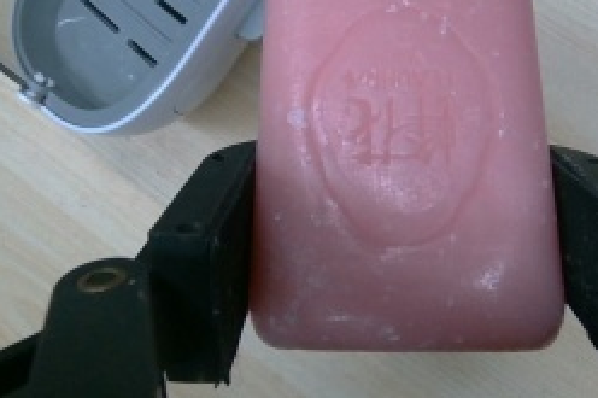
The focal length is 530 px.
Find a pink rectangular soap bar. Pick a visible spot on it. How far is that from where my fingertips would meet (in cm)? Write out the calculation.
Where the fingertips would meet: pixel (395, 179), depth ≈ 11.2 cm
Pink rectangular soap bar: pixel (406, 254), depth ≈ 8.3 cm
Forward = object depth − fingertip depth = 8.3 − 11.2 = -2.9 cm
Right of the fingertips ≈ -0.1 cm
Down from the fingertips ≈ 1.0 cm
Distance = √(forward² + right² + down²) = √((-2.9)² + (-0.1)² + 1.0²) = 3.1 cm
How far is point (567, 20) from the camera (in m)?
0.181
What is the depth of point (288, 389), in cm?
19.6
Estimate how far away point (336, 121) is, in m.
0.087
